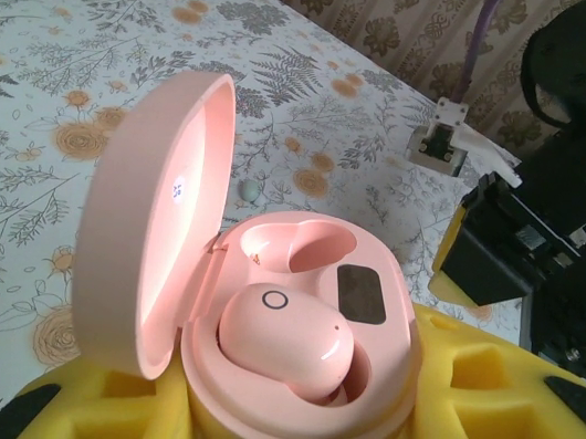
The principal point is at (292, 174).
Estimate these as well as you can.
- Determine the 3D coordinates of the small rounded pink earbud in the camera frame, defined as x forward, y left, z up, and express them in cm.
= [6.2, 0.1, -2.3]
